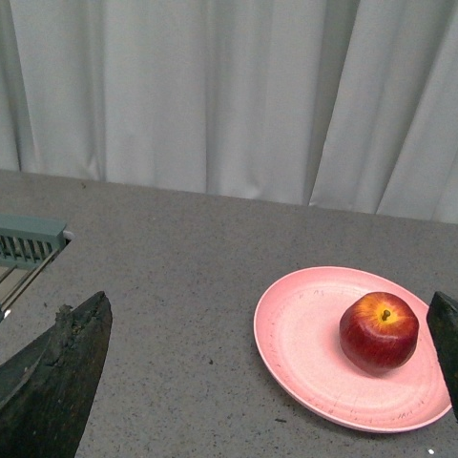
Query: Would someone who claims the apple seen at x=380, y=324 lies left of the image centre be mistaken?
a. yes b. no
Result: a
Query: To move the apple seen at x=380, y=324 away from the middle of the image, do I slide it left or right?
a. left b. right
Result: b
